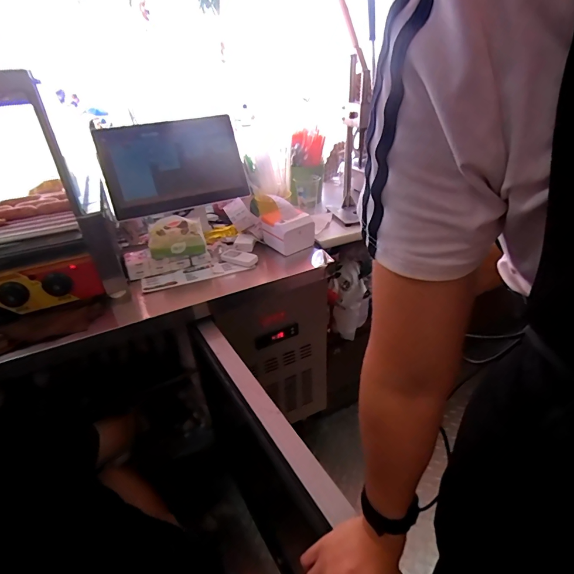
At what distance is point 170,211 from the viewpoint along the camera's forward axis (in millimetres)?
985

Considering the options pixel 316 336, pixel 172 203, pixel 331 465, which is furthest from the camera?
pixel 331 465

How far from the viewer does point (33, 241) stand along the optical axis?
2.520 feet

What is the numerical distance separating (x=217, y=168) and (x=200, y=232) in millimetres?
237

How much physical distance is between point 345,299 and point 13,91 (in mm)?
945

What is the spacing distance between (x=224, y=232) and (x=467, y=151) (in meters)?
0.92

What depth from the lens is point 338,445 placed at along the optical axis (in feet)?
4.46

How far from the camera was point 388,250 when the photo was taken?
0.813ft

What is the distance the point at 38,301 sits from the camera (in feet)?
2.54

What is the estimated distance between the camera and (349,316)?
1.17 m

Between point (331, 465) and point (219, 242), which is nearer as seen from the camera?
point (219, 242)

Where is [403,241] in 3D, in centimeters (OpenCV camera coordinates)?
(7.8, -3.0, 23.5)

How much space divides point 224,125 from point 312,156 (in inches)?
12.07

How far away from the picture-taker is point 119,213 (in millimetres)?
908

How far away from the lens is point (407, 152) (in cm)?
20.2

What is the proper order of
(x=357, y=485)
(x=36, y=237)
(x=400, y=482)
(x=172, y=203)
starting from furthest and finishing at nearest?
(x=172, y=203) > (x=36, y=237) > (x=357, y=485) > (x=400, y=482)

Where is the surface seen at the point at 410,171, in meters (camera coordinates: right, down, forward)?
(0.073, -0.068, 0.207)

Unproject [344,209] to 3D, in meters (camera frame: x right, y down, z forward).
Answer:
(0.193, -0.262, 1.183)

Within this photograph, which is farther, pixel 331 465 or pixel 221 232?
pixel 331 465

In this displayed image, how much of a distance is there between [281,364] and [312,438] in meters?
0.47

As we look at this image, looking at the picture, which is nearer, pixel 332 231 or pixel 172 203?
pixel 172 203

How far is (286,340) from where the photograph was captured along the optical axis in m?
1.02

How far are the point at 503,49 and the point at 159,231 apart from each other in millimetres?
837
